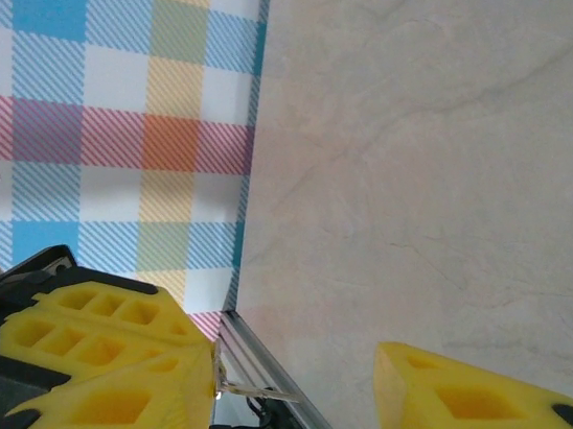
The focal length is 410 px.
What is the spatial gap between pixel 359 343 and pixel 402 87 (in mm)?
257

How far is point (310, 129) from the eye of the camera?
20.17 inches

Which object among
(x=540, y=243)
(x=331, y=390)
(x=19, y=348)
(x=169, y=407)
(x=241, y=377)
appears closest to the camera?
(x=169, y=407)

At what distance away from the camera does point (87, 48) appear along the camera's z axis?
584 millimetres

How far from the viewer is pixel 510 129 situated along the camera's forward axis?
28.1 centimetres

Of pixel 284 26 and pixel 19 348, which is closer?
pixel 19 348

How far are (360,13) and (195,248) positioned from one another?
1.559 ft

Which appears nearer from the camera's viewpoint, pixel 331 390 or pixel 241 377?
pixel 331 390

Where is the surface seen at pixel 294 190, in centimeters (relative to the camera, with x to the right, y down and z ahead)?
(1.0, -3.2, 54.6)

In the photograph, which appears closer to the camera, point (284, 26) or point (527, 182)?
point (527, 182)

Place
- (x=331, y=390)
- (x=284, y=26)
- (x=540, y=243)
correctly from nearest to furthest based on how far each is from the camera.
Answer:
(x=540, y=243)
(x=331, y=390)
(x=284, y=26)

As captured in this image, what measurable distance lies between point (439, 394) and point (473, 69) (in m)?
0.299

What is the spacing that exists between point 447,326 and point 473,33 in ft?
0.744

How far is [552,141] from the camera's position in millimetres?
256

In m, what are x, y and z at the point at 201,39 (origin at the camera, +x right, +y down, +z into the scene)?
(-0.137, -0.283, 0.654)

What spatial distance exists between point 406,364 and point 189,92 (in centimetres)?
65.6

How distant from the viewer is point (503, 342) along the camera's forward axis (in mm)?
284

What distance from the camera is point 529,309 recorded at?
269mm

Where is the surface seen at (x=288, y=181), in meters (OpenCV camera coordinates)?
(0.002, -0.046, 0.561)

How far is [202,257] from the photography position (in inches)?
29.23

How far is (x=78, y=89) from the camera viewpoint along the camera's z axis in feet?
1.937

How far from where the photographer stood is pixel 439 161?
33.4 centimetres

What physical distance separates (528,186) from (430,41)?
0.153m
